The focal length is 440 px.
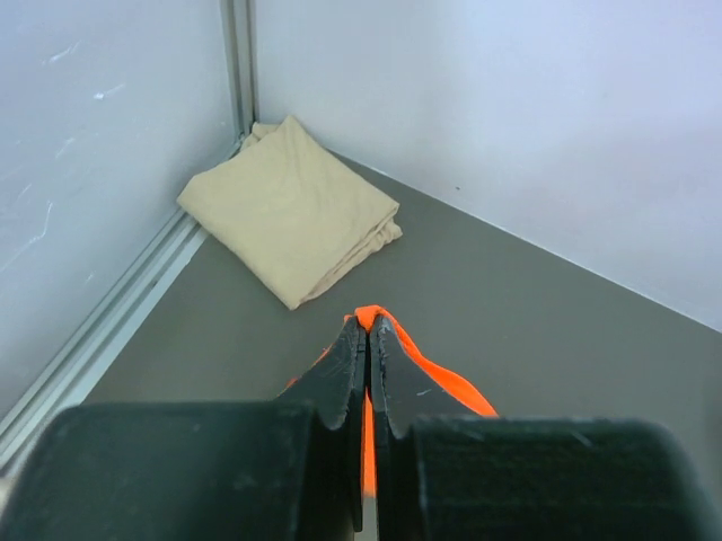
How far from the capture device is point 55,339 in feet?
1.720

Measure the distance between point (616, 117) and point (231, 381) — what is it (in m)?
0.518

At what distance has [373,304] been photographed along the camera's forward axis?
58.1 cm

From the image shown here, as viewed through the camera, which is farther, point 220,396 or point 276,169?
point 276,169

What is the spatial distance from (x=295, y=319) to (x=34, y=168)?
305 mm

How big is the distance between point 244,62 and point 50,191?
309 mm

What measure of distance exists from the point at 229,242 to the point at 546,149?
0.415 meters

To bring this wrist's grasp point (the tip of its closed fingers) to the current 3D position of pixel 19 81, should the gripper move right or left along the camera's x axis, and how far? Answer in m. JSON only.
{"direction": "left", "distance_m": 0.274}

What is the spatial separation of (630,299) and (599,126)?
0.300m

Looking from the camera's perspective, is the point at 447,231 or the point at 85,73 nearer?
the point at 85,73

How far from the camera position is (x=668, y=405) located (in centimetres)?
58.9

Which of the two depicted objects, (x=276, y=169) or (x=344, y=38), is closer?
(x=344, y=38)

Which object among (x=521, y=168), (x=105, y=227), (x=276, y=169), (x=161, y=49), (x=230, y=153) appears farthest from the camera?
(x=230, y=153)

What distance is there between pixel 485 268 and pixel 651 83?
0.297 meters

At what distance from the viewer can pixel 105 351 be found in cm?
50.6

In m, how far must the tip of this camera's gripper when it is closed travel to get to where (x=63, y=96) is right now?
0.397

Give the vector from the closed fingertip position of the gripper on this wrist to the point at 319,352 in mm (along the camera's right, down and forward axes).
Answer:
(-58, 80, 390)

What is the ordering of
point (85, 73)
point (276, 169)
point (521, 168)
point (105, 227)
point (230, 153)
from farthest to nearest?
1. point (230, 153)
2. point (276, 169)
3. point (521, 168)
4. point (105, 227)
5. point (85, 73)

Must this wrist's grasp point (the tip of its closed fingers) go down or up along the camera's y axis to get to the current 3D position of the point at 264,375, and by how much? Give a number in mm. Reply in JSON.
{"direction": "down", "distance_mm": 103}

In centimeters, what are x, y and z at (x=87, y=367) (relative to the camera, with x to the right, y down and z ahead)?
(-32.1, 11.1, 50.1)

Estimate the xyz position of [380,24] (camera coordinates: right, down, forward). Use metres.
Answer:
(0.016, -0.280, 0.496)

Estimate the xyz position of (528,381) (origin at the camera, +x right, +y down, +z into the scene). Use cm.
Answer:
(21.0, 14.3, 56.9)

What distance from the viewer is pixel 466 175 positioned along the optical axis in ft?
2.050

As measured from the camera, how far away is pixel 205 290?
1.807 feet

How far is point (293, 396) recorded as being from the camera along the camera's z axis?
0.274 feet

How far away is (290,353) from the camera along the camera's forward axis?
532 millimetres

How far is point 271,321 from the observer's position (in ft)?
1.792
